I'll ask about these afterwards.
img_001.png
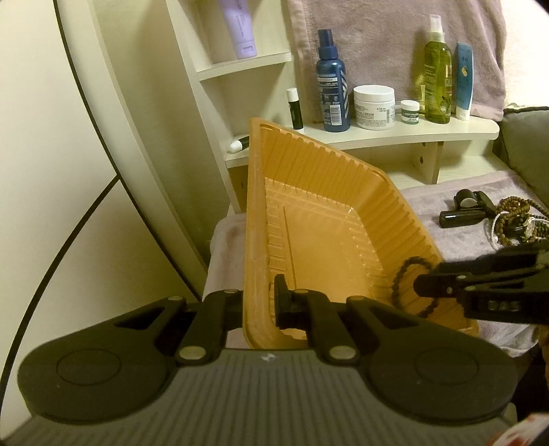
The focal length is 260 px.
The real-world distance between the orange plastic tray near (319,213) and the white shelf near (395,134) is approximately 17 cm.
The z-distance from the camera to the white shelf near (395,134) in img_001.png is 33 cm.
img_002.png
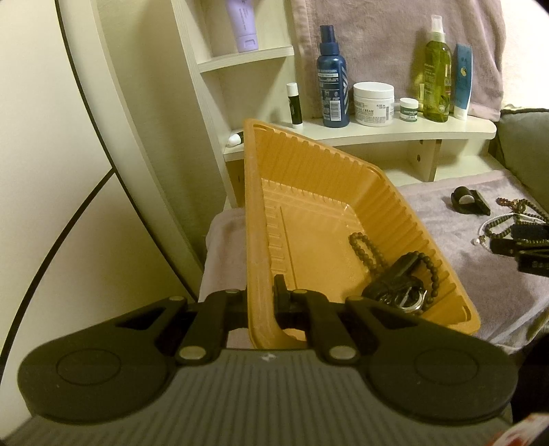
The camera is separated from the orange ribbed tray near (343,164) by 32 cm.
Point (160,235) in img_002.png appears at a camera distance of 55 cm.
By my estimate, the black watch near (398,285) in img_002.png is 22 cm from the camera.
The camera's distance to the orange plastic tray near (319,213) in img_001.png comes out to 31 cm.
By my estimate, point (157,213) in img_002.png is 51 cm from the camera.
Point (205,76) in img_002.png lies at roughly 30 cm from the camera.
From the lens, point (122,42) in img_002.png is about 31 cm away.
